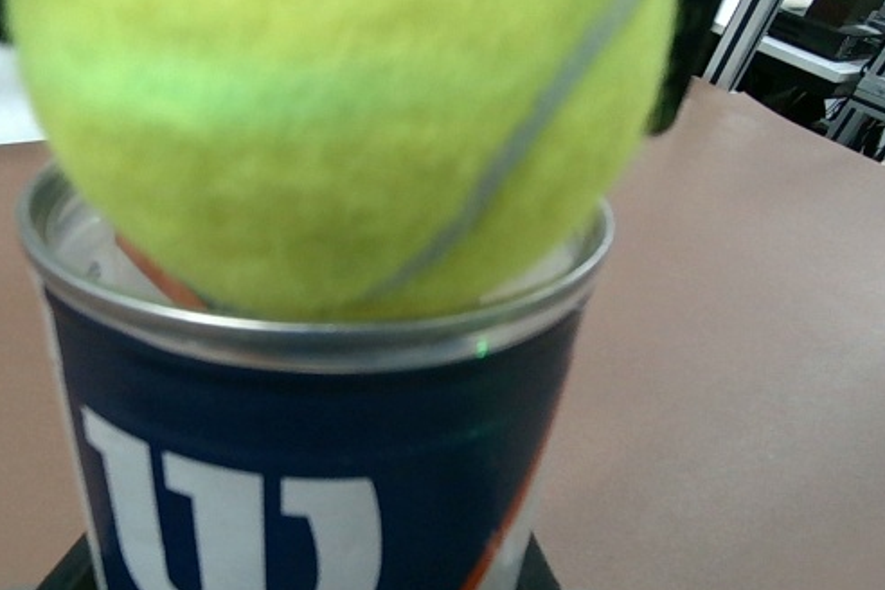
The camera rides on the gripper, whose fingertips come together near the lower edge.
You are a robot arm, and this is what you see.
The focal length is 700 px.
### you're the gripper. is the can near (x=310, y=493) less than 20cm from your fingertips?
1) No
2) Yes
2) Yes

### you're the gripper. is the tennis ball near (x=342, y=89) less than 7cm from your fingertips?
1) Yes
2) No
2) No

